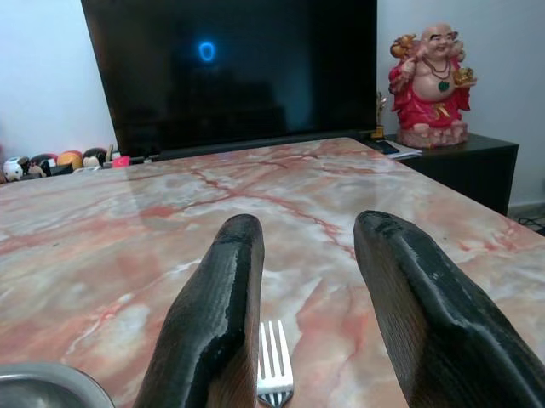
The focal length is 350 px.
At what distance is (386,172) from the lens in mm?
580

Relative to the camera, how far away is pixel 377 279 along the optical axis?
0.286ft

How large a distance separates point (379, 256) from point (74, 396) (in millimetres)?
171

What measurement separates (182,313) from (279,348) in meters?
0.197

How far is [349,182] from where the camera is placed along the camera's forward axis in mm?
553

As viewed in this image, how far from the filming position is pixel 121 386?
0.738 feet

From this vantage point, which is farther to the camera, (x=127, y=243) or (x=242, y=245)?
(x=127, y=243)

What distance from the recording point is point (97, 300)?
0.321 meters

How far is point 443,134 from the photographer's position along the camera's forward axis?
1364mm

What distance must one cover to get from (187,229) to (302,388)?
0.282m

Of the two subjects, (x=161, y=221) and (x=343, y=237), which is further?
(x=161, y=221)

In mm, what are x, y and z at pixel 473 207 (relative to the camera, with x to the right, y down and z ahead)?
(250, 10, 418)

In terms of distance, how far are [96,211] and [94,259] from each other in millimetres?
189

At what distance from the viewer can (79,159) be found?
4.923ft

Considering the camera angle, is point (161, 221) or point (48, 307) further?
point (161, 221)

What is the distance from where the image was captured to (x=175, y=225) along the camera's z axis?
46.5cm

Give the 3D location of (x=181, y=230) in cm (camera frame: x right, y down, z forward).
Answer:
(-11.4, 4.0, 44.8)

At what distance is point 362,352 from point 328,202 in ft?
0.890

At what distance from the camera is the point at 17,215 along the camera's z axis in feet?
1.947

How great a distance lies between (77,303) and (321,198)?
32.8cm

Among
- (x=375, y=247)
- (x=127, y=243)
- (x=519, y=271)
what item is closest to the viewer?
(x=375, y=247)

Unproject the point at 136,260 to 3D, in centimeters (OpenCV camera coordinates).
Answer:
(-14.8, 6.8, 38.5)

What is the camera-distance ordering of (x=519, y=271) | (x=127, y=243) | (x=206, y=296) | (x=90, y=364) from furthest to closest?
(x=127, y=243), (x=519, y=271), (x=90, y=364), (x=206, y=296)
